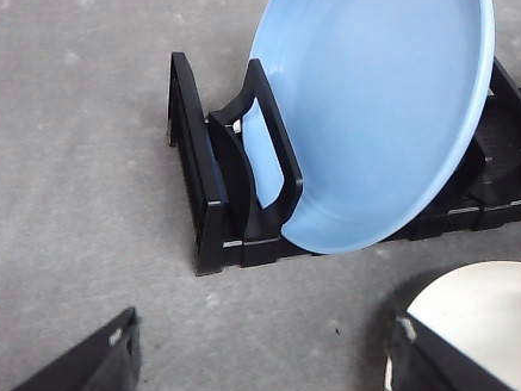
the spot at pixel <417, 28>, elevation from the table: 14.2 centimetres
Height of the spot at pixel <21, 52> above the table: 0.0 centimetres
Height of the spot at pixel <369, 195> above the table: 7.3 centimetres
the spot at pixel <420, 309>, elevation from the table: 2.4 centimetres
